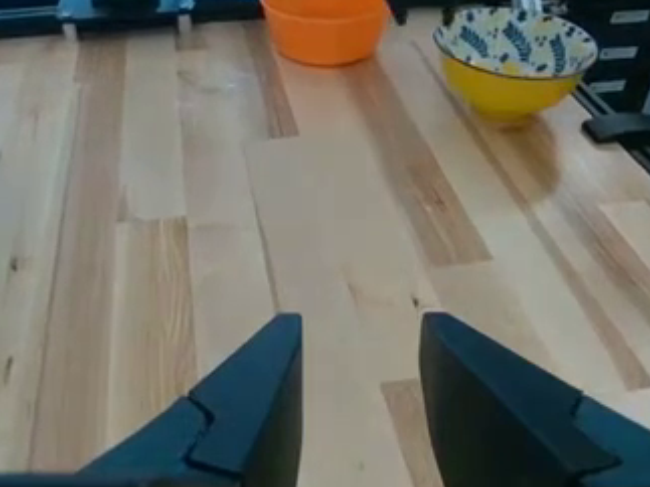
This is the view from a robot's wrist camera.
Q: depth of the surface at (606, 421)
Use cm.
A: 6.9 centimetres
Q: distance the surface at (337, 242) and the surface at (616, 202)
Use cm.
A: 19.0 centimetres
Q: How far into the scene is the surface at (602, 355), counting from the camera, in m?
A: 0.337 metres
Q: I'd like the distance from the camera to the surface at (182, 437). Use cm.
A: 6.4 centimetres
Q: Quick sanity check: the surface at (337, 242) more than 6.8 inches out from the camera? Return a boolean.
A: true
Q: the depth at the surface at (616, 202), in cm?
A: 43.4 centimetres
